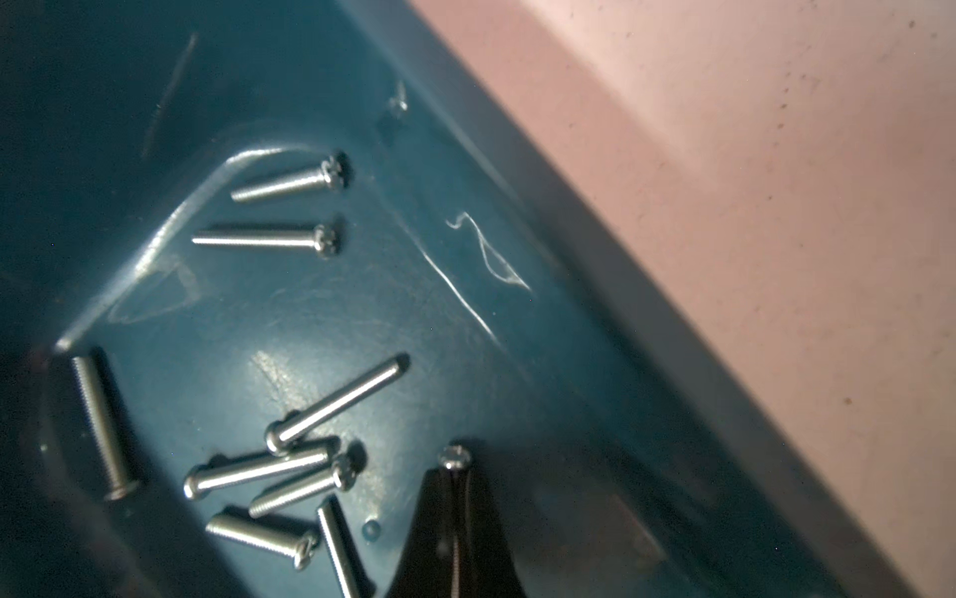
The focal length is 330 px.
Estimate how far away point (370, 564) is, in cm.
10.0
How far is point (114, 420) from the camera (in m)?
0.105
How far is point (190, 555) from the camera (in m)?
0.103
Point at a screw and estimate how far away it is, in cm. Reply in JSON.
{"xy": [297, 546], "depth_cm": 10.1}
